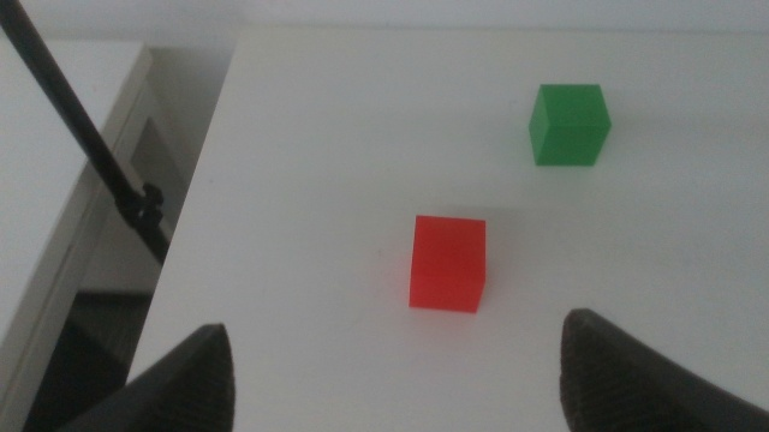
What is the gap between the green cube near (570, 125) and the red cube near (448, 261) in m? 0.108
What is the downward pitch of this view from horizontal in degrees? 55
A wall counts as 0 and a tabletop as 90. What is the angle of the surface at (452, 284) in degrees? 2
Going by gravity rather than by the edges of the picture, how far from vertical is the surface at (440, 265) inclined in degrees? 88
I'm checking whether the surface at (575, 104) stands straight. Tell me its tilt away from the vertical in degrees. 89
